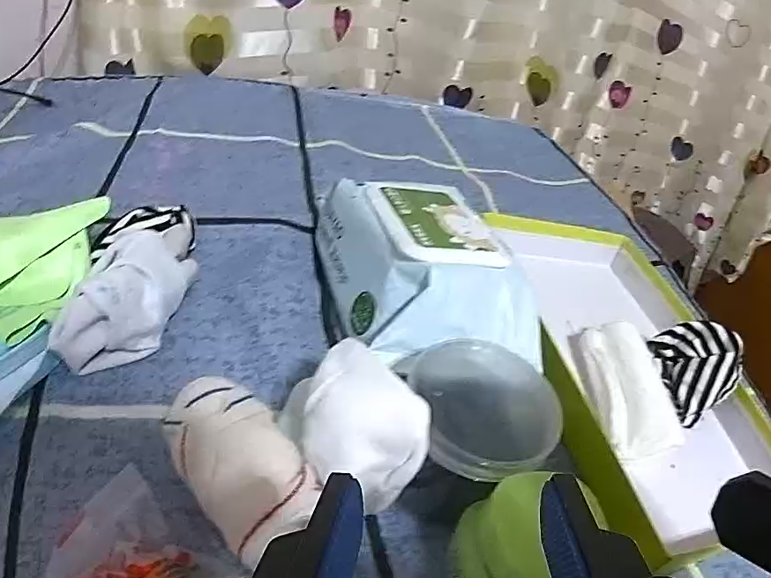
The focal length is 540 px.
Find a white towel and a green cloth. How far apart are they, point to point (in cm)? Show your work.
White towel: at (354, 418), depth ≈ 20.1 cm
Green cloth: at (31, 263), depth ≈ 21.7 cm
Difference in the image plane ≈ 19.2 cm
Depth difference = 21.7 - 20.1 = 1.6 cm
Total distance = √(difference in the image plane² + depth difference²) = √(19.2² + 1.6²) = 19.3 cm
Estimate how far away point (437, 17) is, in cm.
62.8
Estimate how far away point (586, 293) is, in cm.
43.2
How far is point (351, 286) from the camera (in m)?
0.304
